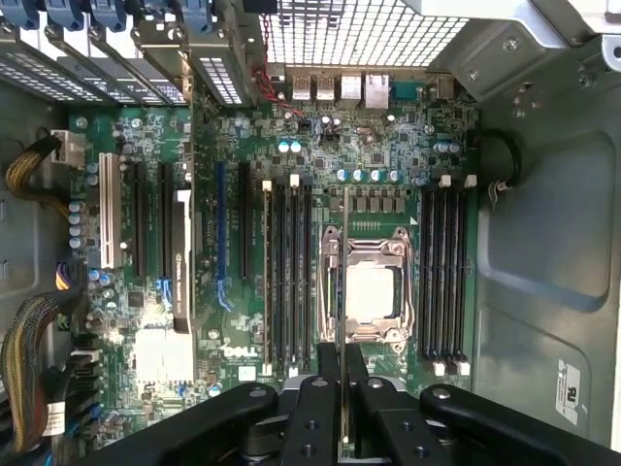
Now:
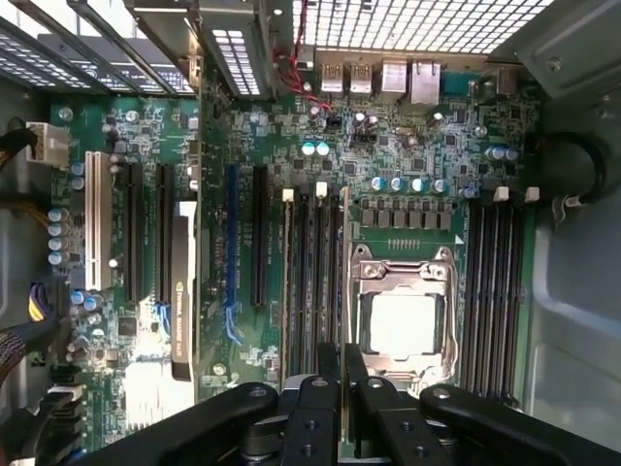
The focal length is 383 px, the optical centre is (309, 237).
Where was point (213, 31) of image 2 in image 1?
[200, 58]
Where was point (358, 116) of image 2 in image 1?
[324, 119]
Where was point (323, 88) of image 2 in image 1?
[294, 97]
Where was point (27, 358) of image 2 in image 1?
[54, 324]
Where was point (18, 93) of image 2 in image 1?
[43, 106]
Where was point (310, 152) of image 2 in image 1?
[285, 150]
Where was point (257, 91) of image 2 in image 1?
[239, 101]
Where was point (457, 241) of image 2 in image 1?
[412, 222]
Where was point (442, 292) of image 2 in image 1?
[400, 265]
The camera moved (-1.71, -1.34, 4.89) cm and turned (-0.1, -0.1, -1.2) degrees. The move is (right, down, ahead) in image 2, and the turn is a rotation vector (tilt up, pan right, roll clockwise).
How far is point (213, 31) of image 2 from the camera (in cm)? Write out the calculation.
Same point in image 1: (200, 58)
Lens distortion: small
Without the rotation = (200, 58) rotated by (0.1, 0.1, 1.2) degrees = (204, 55)
Disparity in y = 55 − 31 = 24 px
Pixels from centre = 55 − 237 = -182 px
Depth = (focal length × move down − pixels from centre × move ahead) ÷ disparity = (383 × (-1.34) − (-182) × 4.89) ÷ 24 = (-513.22 − (-889.98)) ÷ 24 = 376.76 ÷ 24 = 15.7 cm
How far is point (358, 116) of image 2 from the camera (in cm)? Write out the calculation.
Same point in image 1: (324, 119)
Lens distortion: small
Without the rotation = (324, 119) rotated by (0.1, 0.1, 1.2) degrees = (327, 119)
Disparity in x = 327 − 358 = -31 px
Pixels from centre = 327 − 309 = 18 px
Depth = (focal length × move right − pixels from centre × move ahead) ÷ disparity = (383 × (-1.71) − 18 × 4.89) ÷ (-31) = (-654.93 − 88.02) ÷ (-31) = -742.95 ÷ (-31) = 24.0 cm
